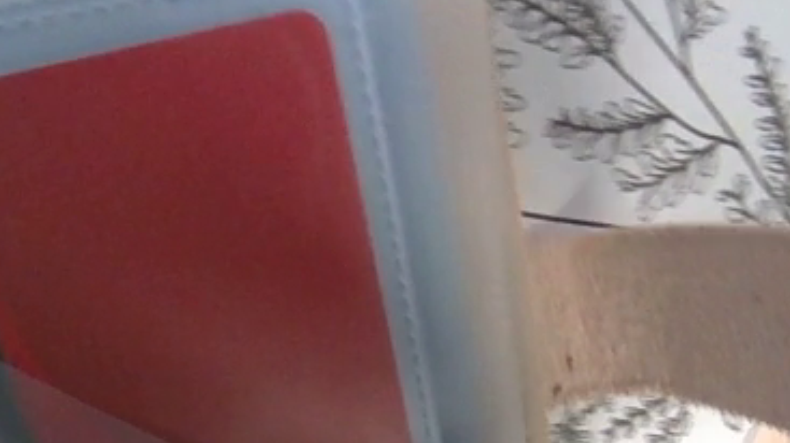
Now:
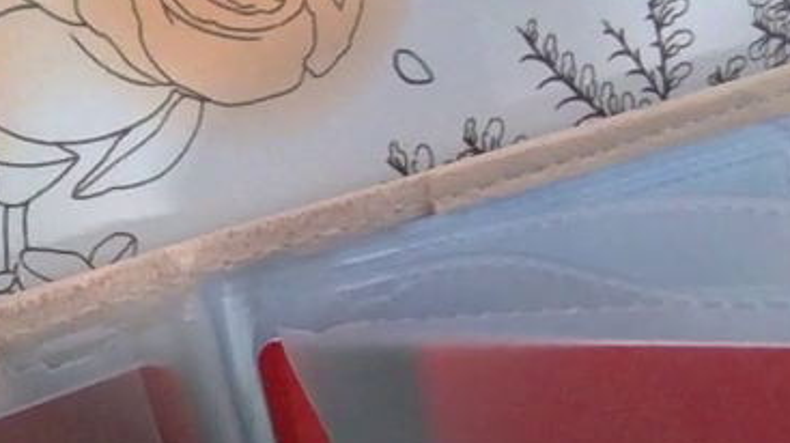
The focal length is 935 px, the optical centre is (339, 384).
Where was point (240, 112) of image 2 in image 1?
out of view
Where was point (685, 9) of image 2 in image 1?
out of view
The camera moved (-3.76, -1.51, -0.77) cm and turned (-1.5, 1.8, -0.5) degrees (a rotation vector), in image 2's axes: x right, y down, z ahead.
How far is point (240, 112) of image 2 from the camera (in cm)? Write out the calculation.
Match in image 1: out of view, so can't triangulate
Depth by eye ≈ 8.5 cm
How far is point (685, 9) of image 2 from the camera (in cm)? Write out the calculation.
Match in image 1: out of view, so can't triangulate
Depth by eye ≈ 10.1 cm
